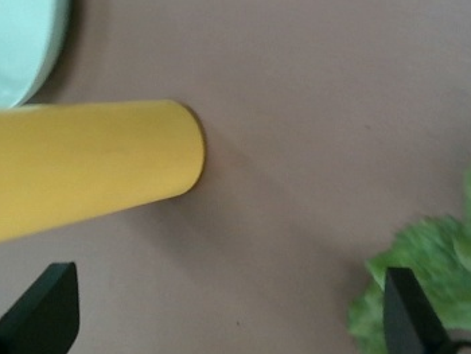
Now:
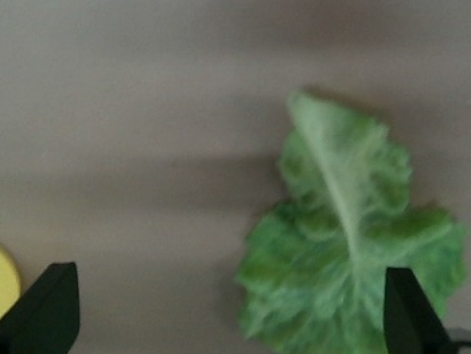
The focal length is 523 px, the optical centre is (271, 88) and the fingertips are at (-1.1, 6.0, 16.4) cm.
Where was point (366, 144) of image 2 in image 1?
out of view
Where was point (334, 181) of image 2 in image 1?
out of view
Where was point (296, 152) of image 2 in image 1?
out of view
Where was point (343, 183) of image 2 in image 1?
out of view
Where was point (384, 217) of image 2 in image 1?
out of view
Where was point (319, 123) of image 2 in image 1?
out of view
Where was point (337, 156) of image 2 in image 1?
out of view
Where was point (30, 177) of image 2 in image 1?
[250, 86]
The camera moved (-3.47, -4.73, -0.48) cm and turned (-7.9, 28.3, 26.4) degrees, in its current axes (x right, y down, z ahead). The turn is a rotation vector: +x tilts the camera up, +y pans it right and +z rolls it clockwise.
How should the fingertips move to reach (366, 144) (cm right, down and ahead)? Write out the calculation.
Match in image 1: out of view, so can't triangulate
Estimated depth ≈ 23.1 cm
Right of the camera = (x - centre x) · depth / focal length = (366 - 271) · 23.1 / 523 = 4.2 cm
Down from the camera = (y - centre y) · depth / focal length = (144 - 88) · 23.1 / 523 = 2.5 cm
From the fingertips = (right, down, depth) - fingertips = (4.2, 2.5, 23.1) - (-1.1, 6.0, 16.4) = (5.3, -3.5, 6.7) cm
Would closing now pinch that exact spot? no
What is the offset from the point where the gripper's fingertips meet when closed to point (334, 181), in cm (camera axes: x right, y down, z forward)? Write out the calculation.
Match in image 1: out of view, so can't triangulate
Estimated depth ≈ 23.1 cm
Right of the camera = (x - centre x) · depth / focal length = (334 - 271) · 23.1 / 523 = 2.8 cm
Down from the camera = (y - centre y) · depth / focal length = (181 - 88) · 23.1 / 523 = 4.1 cm
From the fingertips = (right, down, depth) - fingertips = (2.8, 4.1, 23.1) - (-1.1, 6.0, 16.4) = (3.9, -1.9, 6.7) cm
Would closing now pinch that exact spot? no
